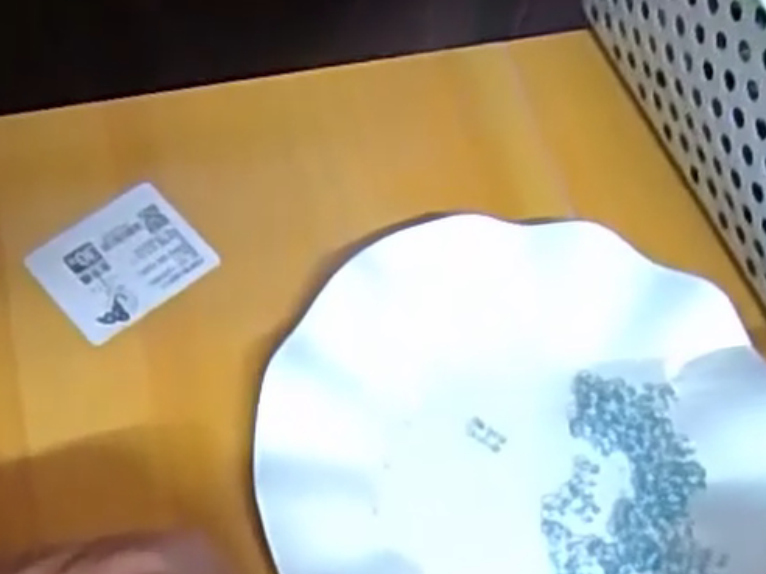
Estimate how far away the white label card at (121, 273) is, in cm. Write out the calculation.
Edge pixels: (56, 306), (186, 220)
Actual size ≈ 6.0 cm
Apparent size = √((186 − 56)² + (306 − 220)²) = 156 px
Focal length ≈ 1100 px
Depth = focal length × actual size ÷ apparent size = 1100 × 6.0 ÷ 156 = 42.3 cm
